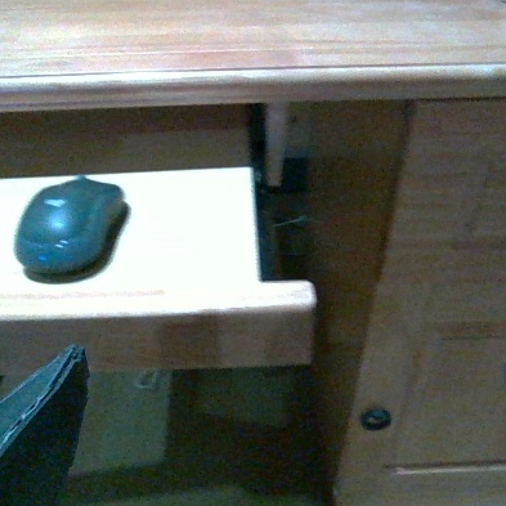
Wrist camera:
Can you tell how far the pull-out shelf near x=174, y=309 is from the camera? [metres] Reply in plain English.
Measured from the camera, the pull-out shelf near x=174, y=309 is 0.255 m away.

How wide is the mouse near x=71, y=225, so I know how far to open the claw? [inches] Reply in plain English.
The width of the mouse near x=71, y=225 is 2.1 in.

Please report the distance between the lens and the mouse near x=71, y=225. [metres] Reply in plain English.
Along the camera's viewing axis, the mouse near x=71, y=225 is 0.297 m out.

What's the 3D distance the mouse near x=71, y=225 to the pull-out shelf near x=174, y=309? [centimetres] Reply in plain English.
In the real scene, the mouse near x=71, y=225 and the pull-out shelf near x=174, y=309 are separated by 9.0 cm, point to point.

